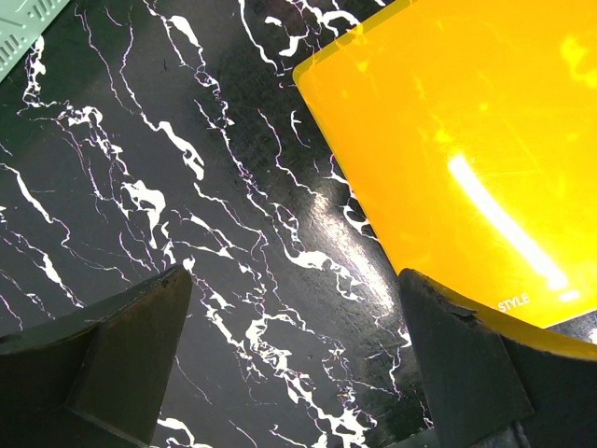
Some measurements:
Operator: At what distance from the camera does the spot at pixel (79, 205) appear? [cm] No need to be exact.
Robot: 31 cm.
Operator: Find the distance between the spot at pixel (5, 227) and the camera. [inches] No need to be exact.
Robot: 13 in.
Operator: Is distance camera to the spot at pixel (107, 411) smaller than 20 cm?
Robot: Yep.
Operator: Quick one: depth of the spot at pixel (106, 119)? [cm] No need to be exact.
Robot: 28 cm.
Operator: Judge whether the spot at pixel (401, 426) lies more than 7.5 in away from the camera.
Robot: Yep.
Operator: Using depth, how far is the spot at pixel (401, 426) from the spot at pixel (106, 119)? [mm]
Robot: 347 mm.
